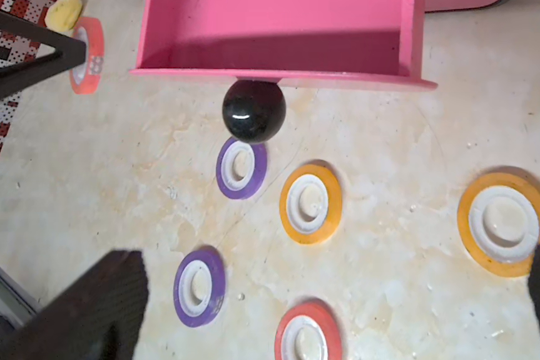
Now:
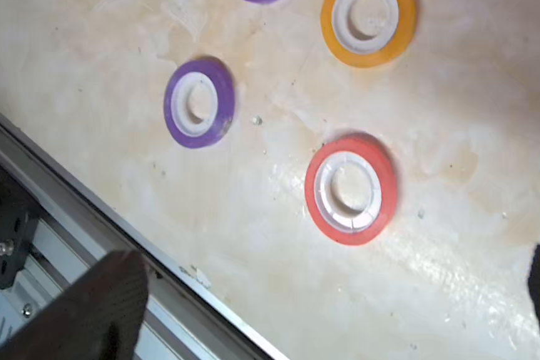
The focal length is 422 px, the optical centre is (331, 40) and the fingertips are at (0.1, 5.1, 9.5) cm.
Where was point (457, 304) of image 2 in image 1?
out of view
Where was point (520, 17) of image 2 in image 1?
[406, 193]
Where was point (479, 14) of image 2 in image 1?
[380, 193]
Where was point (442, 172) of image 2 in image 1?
[370, 324]
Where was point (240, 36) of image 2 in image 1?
[228, 226]
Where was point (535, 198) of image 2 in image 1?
[433, 339]
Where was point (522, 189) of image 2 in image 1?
[423, 332]
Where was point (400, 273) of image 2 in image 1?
out of view
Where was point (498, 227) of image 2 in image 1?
out of view
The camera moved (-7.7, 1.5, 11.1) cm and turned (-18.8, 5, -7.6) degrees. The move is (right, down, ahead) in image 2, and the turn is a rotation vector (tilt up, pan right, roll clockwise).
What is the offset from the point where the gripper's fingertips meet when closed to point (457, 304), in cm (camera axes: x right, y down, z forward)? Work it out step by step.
In image 1: out of view, so can't triangulate
Depth ~ 21.3 cm
Right of the camera ~ 6.4 cm
Down from the camera ~ 12.4 cm
From the fingertips = (right, down, depth) - fingertips = (6.4, 12.4, 21.3) - (0.1, 5.1, 9.5) = (6.3, 7.3, 11.8) cm
If I closed now, would that point be between the fingertips? no
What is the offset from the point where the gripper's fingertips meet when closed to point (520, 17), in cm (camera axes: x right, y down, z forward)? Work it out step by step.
In image 1: (406, 193)
Lens distortion: small
Without the rotation = (406, 193) rotated by (18.8, -5, 7.6) degrees = (354, 53)
Shift in x = 354 - 520 = -166 px
Pixels from centre = 354 - 331 = 23 px
Depth = (focal length * move right - pixels from centre * move ahead) / shift = (422 * (-7.7) - 23 * 11.1) / (-166) = (-3249.4 - 255.3) / (-166) = -3504.7 / (-166) = 21.1 cm
Right of the camera = (x - centre x) * depth / focal length = (520 - 331) * 21.1 / 422 = 9.5 cm
Down from the camera = (y - centre y) * depth / focal length = (17 - 40) * 21.1 / 422 = -1.2 cm
From the fingertips = (right, down, depth) - fingertips = (9.5, -1.2, 21.1) - (0.1, 5.1, 9.5) = (9.4, -6.3, 11.6) cm
If I closed now, would that point be between the fingertips? no
